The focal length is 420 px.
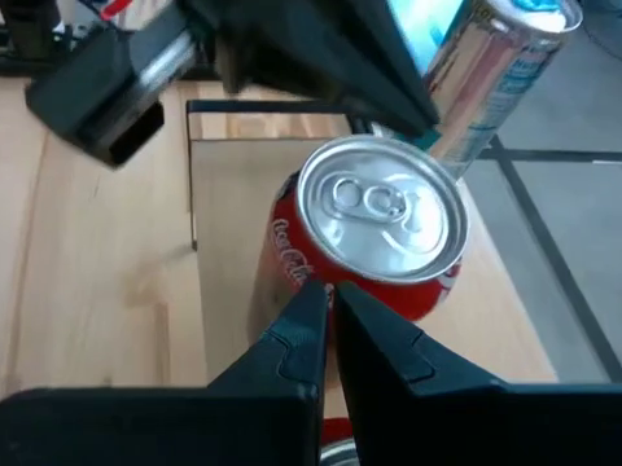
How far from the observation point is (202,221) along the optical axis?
0.255m

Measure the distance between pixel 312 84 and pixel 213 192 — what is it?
131 millimetres

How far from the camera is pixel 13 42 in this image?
0.451m

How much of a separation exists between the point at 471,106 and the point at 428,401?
20.2 cm

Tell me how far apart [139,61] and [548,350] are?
1.606 meters

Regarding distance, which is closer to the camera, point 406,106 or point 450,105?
point 406,106

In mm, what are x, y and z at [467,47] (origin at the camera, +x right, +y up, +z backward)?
(75, 90, -203)

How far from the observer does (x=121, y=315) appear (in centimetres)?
35.8

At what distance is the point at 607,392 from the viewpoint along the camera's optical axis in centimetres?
3.5

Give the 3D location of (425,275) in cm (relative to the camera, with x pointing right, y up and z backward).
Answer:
(3.4, -1.2, -12.7)

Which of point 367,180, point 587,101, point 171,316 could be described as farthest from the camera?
point 587,101

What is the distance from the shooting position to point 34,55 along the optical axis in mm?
464

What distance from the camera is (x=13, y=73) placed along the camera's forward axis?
47.1cm

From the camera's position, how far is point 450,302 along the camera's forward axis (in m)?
0.259

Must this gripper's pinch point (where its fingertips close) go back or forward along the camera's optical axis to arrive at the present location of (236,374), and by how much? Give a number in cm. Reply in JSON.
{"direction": "back", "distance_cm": 4.9}

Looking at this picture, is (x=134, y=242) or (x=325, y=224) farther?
(x=134, y=242)

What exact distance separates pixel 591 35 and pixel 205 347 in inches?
131.10

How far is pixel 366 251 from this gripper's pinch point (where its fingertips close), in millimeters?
24

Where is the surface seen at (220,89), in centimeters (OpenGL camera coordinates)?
(-11.6, 18.5, -53.8)

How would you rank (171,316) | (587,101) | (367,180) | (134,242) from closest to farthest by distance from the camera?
(367,180) → (171,316) → (134,242) → (587,101)

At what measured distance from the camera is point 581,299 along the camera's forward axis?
1.562 metres

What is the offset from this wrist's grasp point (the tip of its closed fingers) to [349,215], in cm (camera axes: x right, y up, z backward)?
(0.5, 2.3, -2.3)

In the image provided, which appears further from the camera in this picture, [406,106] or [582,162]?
[582,162]

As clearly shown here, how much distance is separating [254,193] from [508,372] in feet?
0.605

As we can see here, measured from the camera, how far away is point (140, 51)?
136 millimetres

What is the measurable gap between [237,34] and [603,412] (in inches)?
5.09

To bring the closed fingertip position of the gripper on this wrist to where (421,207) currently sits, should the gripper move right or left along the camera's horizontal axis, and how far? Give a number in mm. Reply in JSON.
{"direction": "right", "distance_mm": 29}
